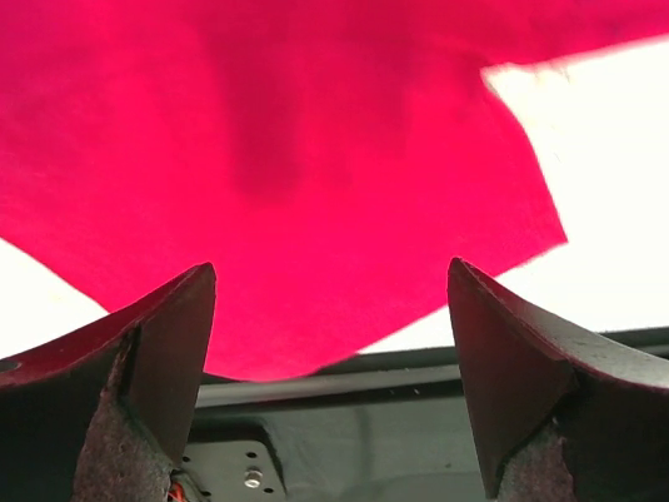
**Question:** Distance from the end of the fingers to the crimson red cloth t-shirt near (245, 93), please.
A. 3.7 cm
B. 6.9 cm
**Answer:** B

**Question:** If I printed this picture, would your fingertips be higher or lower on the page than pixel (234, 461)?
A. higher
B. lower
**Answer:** A

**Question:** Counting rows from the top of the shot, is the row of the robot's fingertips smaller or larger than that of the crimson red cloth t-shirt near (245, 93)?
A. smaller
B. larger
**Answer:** B

